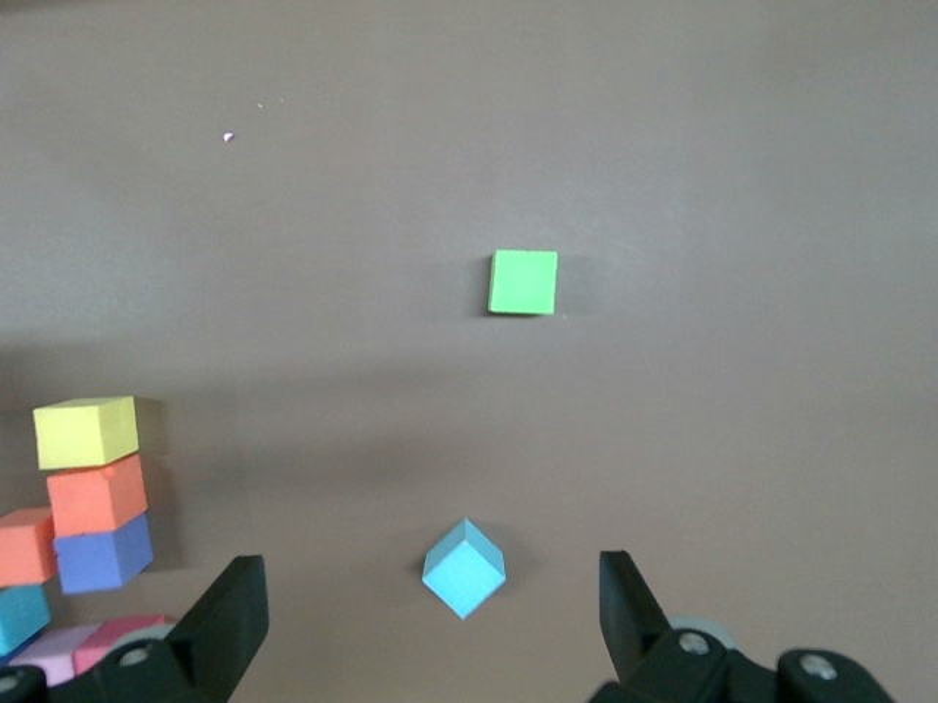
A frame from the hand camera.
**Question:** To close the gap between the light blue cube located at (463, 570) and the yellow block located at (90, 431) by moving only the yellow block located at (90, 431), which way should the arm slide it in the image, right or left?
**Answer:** right

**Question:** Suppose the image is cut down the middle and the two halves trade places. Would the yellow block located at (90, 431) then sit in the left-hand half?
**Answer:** no

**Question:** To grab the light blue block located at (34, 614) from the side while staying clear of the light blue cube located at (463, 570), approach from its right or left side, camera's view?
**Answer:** left

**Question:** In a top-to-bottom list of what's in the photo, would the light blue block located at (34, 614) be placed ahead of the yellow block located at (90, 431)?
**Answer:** no

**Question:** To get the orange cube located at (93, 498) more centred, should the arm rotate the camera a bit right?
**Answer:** no

